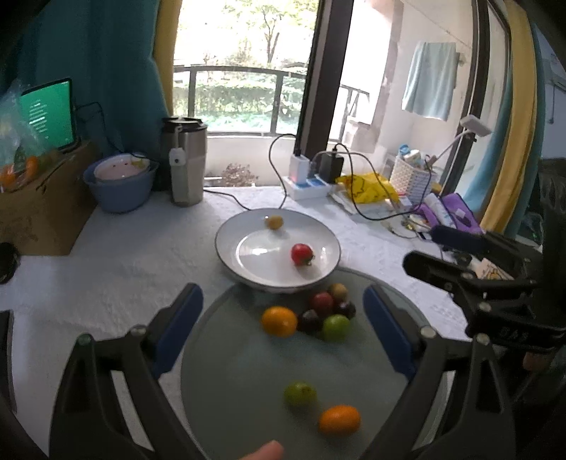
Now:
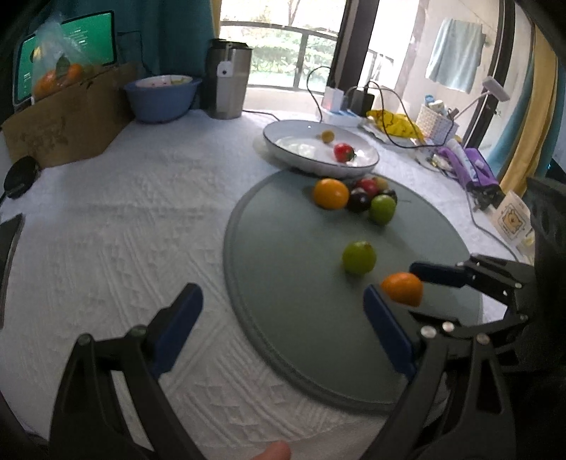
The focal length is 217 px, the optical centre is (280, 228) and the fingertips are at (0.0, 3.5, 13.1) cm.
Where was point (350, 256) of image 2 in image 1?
[290, 397]
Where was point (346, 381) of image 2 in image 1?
out of view
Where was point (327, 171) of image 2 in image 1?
[278, 290]
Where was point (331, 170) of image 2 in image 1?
[282, 290]
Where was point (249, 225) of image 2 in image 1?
[199, 365]
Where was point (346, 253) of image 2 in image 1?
[286, 395]
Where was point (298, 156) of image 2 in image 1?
[246, 280]
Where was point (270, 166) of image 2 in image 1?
[223, 279]
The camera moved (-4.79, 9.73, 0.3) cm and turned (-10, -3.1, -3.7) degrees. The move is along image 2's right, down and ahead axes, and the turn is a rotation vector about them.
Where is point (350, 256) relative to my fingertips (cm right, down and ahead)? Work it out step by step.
Same point in image 1: (290, 397)
Lens distortion: too large to triangulate
Depth by eye ≈ 16.6 cm
Right of the camera ≈ 5.6 cm
Down from the camera ≈ 2.2 cm
Offset = (right, down, depth) - fingertips = (5.6, 2.2, 16.6) - (0.0, 3.5, 13.1) = (5.6, -1.3, 3.5) cm
Between the fingers? no
